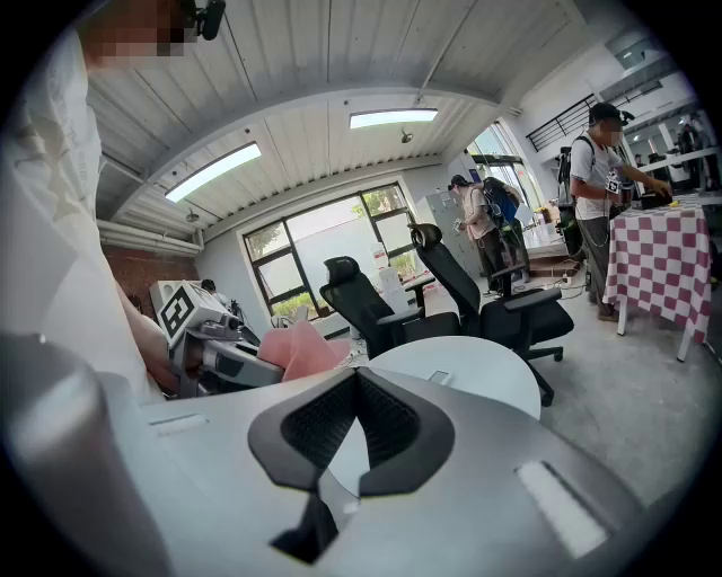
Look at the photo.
[request] Answer this for the image: the spot at (262, 240) closer to the camera than the spot at (456, 396)? True or false?
[reply] false
[request] Would you say the spot at (442, 340) lies more than 0.2 metres from where the camera is? True or false?
[reply] true
[request] In this photo, does the spot at (399, 149) lie less than 2 metres from the point the shot was taken from? True or false?
[reply] false
